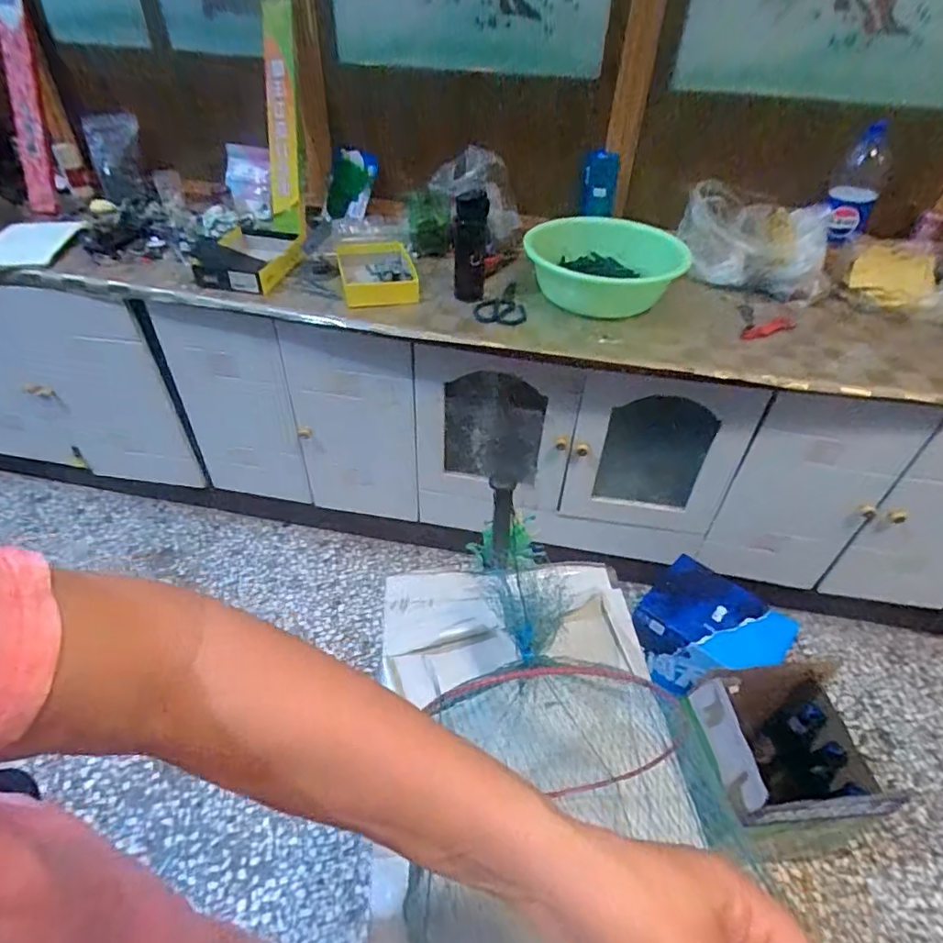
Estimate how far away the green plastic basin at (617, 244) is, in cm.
127.5
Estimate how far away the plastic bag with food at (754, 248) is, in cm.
127.5
